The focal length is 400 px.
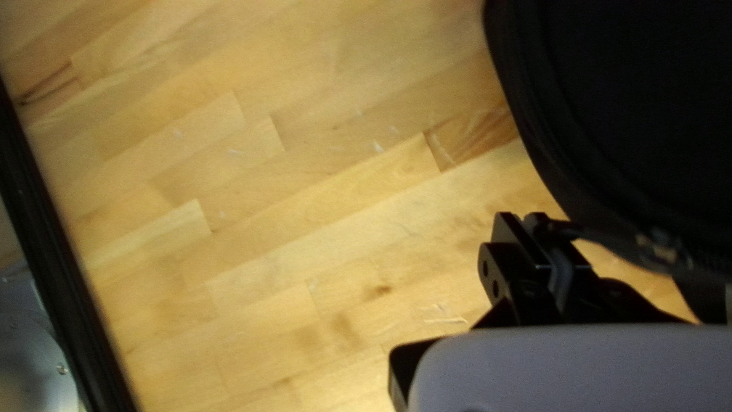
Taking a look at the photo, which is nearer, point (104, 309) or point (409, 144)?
point (409, 144)

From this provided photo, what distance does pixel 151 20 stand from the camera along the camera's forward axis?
0.280 metres

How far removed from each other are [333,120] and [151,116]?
0.135 metres

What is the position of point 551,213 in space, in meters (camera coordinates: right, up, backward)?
(0.107, 0.000, -0.229)

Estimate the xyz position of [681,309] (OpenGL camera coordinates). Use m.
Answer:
(0.172, -0.052, -0.217)

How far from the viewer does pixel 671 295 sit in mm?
217

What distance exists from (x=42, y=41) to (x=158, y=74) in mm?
107

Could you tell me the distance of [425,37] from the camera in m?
0.239

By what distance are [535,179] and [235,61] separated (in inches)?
8.07

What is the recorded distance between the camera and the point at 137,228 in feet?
0.963

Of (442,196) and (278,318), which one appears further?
(278,318)

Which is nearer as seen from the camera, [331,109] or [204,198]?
[331,109]

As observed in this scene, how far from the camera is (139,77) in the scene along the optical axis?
11.24 inches

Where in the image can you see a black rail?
(54, 237)

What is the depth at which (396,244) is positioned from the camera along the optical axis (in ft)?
0.821

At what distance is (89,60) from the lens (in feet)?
0.965

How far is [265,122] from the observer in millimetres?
265

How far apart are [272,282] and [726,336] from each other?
235mm

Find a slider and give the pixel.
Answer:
(660, 248)
